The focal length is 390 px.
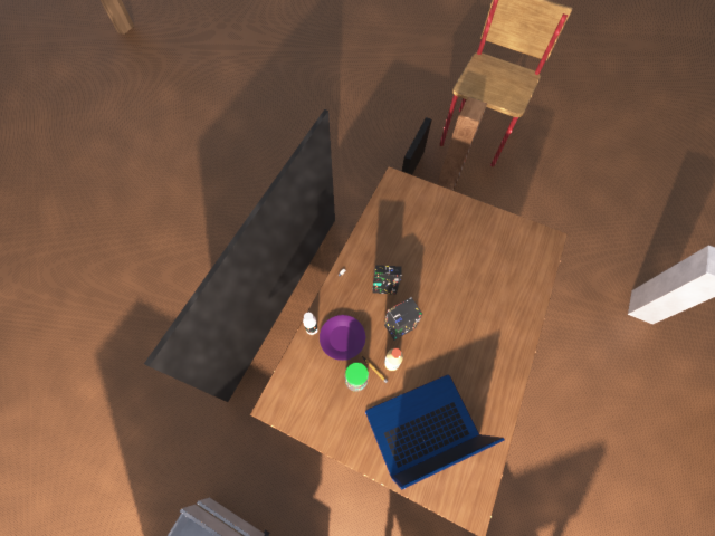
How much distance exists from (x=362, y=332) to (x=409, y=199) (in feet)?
2.12

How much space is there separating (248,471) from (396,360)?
1.08 meters

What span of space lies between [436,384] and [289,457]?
936 mm

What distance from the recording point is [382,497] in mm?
1819

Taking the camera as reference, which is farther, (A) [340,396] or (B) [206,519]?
(B) [206,519]

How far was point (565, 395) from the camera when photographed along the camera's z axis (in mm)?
2033

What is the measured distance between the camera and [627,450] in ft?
6.31

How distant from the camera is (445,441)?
1293 mm

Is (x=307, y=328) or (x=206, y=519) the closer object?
(x=307, y=328)

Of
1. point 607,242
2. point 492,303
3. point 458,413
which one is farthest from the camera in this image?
point 607,242

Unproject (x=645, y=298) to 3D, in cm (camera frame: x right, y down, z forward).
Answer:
(156.2, 16.7, 212.7)

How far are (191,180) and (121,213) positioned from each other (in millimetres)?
475

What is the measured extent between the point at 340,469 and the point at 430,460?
31.38 inches

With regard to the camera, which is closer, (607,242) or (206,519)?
(206,519)

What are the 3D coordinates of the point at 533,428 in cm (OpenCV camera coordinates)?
(88.1, 80.3, 196.2)

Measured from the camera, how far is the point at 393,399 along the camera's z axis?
135.0 cm

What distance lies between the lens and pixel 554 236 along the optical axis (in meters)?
1.66

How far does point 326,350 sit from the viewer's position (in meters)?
1.42

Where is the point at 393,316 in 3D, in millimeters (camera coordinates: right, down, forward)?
(122, 164, 1319)

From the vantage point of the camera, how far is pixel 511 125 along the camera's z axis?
7.743ft

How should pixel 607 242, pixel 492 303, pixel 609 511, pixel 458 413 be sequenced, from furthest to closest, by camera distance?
pixel 607 242 > pixel 609 511 > pixel 492 303 > pixel 458 413

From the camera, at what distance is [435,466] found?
112.7 cm

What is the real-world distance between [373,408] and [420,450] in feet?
0.66
